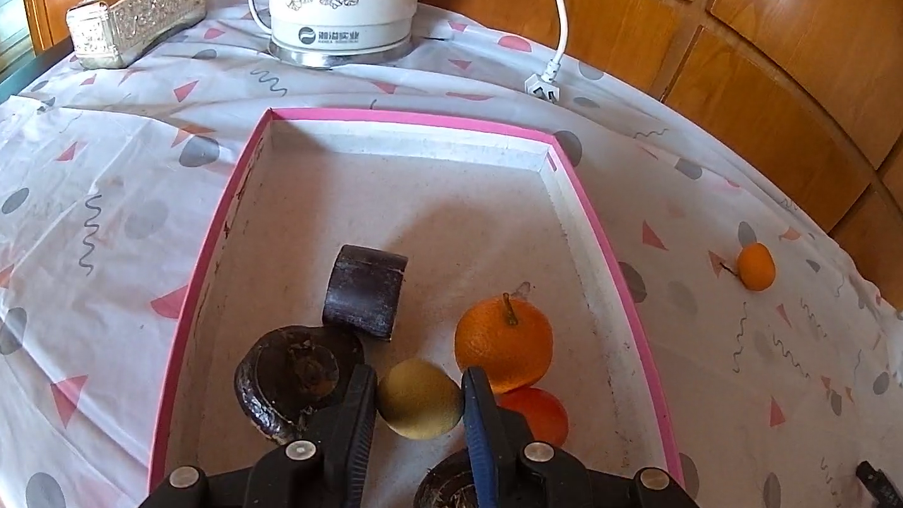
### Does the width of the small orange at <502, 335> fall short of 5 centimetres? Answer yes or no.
Yes.

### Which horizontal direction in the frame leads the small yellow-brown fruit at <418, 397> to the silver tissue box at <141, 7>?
Left.

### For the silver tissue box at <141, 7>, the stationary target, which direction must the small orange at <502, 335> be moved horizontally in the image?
Left.

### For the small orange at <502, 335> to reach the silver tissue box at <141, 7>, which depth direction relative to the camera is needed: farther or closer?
Farther.

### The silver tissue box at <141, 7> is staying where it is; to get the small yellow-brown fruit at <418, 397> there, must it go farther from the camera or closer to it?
Farther.

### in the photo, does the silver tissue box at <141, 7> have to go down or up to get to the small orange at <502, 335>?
Down.

